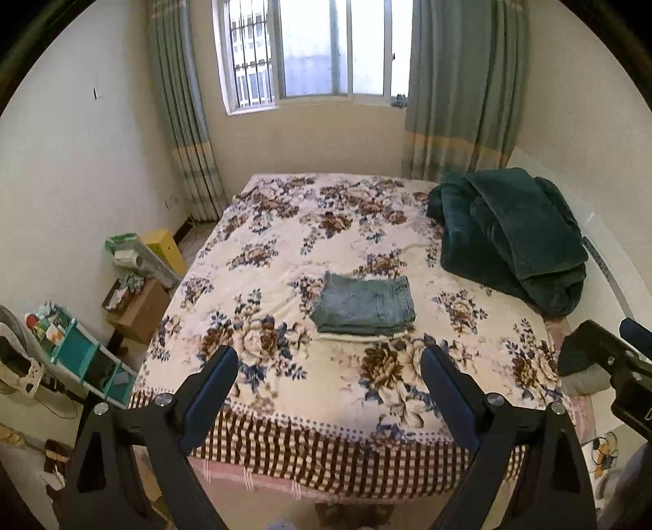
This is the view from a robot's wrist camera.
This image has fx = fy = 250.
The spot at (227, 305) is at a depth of 910 mm.
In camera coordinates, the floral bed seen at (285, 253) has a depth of 1099 mm.
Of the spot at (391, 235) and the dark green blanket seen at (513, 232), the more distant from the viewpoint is the spot at (391, 235).
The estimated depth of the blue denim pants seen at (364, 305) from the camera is 775 mm.
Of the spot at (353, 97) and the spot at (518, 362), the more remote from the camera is the spot at (353, 97).
